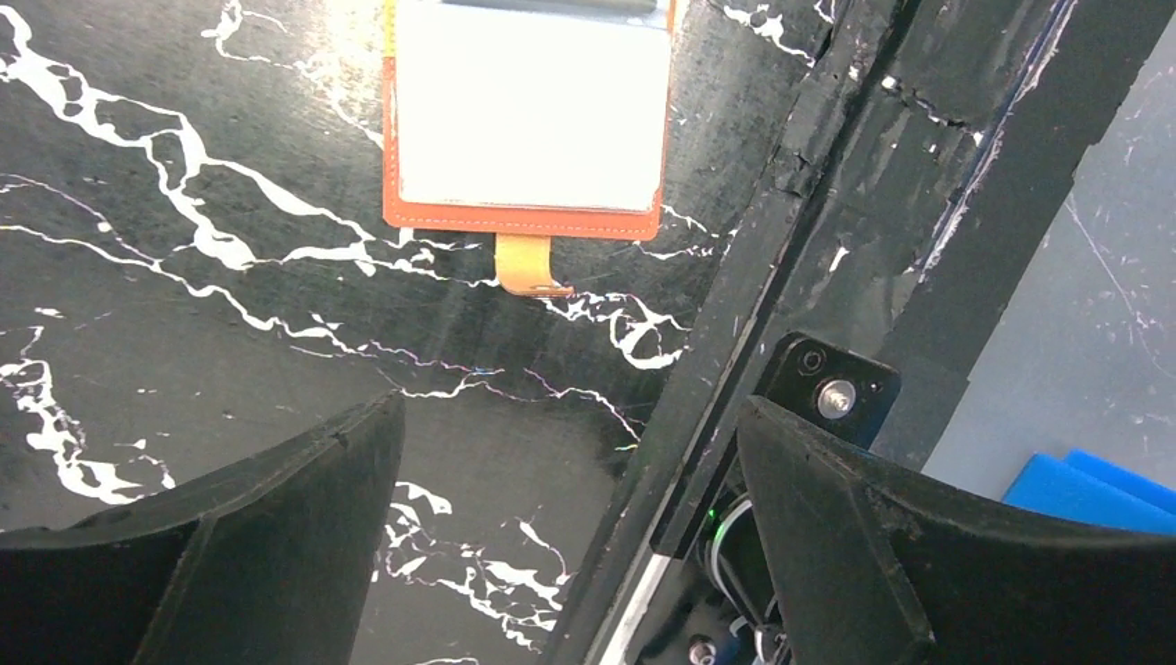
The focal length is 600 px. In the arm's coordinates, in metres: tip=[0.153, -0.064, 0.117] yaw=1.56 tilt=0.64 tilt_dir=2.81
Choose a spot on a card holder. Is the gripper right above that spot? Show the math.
Card holder: at (529, 90)
Where the gripper would land: (514, 314)
Error right in the image ~ 0.006 m
Error up in the image ~ 0.084 m
Image right, in the arm's axes = (cos(yaw), sin(yaw)) = (cos(1.56), sin(1.56)) = (0.011, 1.000)
Image up, in the arm's axes = (-sin(yaw), cos(yaw)) = (-1.000, 0.011)
Move = error right * image right + error up * image up = 0.006 * (0.011, 1.000) + 0.084 * (-1.000, 0.011) = (-0.084, 0.007) m
Goal = tip + move = (0.153, -0.064) + (-0.084, 0.007) = (0.069, -0.057) m
Length of the move = sqrt((-0.084)**2 + 0.007**2) = 0.084 m
Lined up (within 0.02 m)? 0.084 >= 0.02, so no
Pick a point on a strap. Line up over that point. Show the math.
Strap: at (520, 250)
Where the gripper would land: (514, 314)
Error right in the image ~ 0.003 m
Error up in the image ~ 0.027 m
Image right, in the arm's axes = (cos(yaw), sin(yaw)) = (cos(1.56), sin(1.56)) = (0.011, 1.000)
Image up, in the arm's axes = (-sin(yaw), cos(yaw)) = (-1.000, 0.011)
Move = error right * image right + error up * image up = 0.003 * (0.011, 1.000) + 0.027 * (-1.000, 0.011) = (-0.027, 0.003) m
Goal = tip + move = (0.153, -0.064) + (-0.027, 0.003) = (0.126, -0.061) m
Length of the move = sqrt((-0.027)**2 + 0.003**2) = 0.027 m
Lined up to begin with (within 0.02 m)? 0.027 >= 0.02, so no
